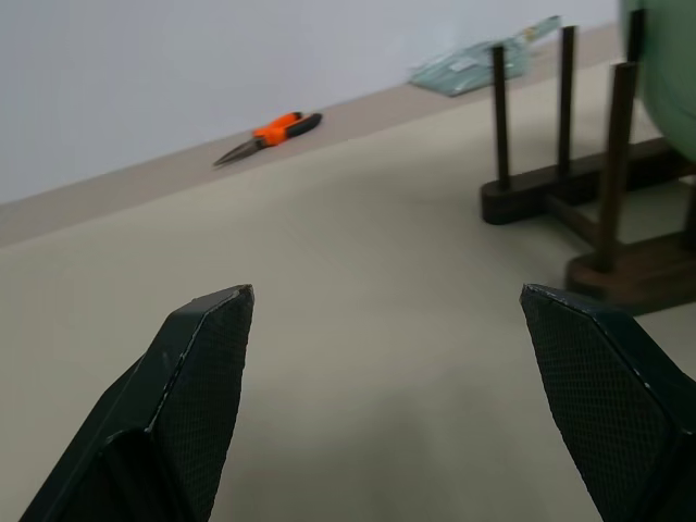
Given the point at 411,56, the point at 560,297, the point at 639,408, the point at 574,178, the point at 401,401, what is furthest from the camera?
the point at 411,56

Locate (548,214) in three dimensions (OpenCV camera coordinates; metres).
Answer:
(0.117, -0.029, 0.247)

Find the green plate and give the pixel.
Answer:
[663,61]

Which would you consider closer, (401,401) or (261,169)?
(401,401)

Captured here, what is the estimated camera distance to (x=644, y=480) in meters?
0.062

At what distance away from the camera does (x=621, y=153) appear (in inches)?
6.13

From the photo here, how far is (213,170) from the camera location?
48.4 centimetres

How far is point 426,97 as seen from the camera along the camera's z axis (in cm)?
54.9

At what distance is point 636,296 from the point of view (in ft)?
0.561

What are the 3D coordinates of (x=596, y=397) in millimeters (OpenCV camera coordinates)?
(43, 23, 73)

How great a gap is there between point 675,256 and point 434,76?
480mm

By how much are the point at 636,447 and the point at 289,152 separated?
45.2cm

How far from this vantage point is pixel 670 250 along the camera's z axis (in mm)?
178

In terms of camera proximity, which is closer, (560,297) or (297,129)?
(560,297)

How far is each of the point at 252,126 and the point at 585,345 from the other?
1.966 ft

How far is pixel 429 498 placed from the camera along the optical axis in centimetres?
10.1

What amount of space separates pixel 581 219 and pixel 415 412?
0.146m

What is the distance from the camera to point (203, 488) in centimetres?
6.9
